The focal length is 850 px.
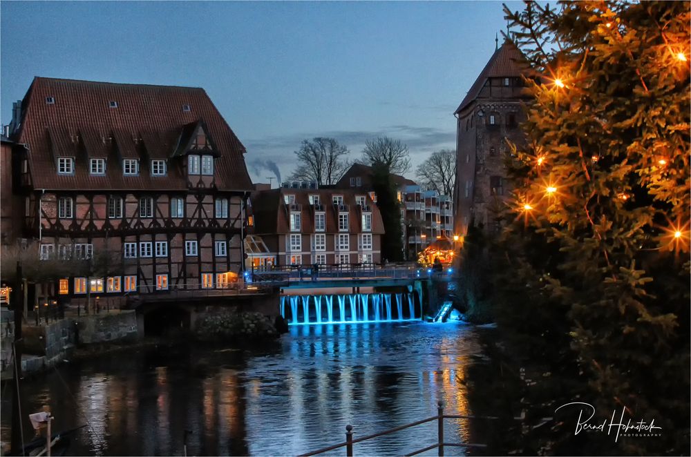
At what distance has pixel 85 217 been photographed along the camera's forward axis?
44.8 meters

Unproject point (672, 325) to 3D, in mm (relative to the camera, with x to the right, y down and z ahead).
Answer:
(3191, 947, 8320)

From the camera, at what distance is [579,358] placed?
905cm

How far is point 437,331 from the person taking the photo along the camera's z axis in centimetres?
4775

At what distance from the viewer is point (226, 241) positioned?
158 feet

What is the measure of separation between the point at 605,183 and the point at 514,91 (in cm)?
5613

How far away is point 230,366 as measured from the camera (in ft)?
116

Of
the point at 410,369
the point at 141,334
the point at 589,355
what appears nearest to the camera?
the point at 589,355

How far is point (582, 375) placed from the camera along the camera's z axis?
9.41m

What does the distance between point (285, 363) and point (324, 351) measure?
154 inches

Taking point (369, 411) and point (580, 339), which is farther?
point (369, 411)

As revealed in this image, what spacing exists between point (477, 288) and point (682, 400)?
147ft

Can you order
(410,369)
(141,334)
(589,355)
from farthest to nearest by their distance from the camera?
(141,334), (410,369), (589,355)

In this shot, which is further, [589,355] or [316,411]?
[316,411]

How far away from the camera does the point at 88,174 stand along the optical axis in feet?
147

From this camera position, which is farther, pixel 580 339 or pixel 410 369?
pixel 410 369

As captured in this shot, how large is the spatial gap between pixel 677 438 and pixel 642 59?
3.80m

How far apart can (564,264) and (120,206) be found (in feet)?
130

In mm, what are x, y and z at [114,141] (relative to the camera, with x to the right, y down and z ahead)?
(-12634, -4740, 46625)

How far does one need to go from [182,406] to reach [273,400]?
291cm

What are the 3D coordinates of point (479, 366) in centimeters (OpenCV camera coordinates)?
(180, 186, 1148)

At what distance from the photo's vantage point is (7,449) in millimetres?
20125

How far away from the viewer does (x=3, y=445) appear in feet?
68.1
